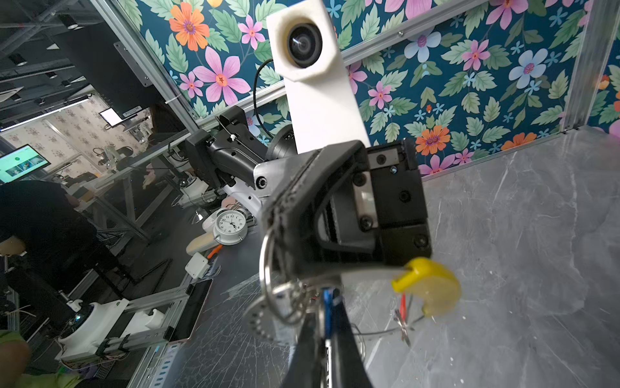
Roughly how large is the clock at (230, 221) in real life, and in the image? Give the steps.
True span ≈ 11.7 cm
Edges: (230, 210), (230, 244)
Span in pixels = 244 − 210 = 34 px
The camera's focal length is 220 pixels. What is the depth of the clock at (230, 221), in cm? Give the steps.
Depth = focal length × true span / span in pixels = 220 × 11.7 / 34 = 75.7 cm
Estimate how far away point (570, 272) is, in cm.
37.9
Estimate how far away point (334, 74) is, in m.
0.133
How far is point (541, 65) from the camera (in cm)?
56.8
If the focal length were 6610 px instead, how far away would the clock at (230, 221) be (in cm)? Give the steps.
Depth = focal length × true span / span in pixels = 6610 × 11.7 / 34 = 2274.6 cm
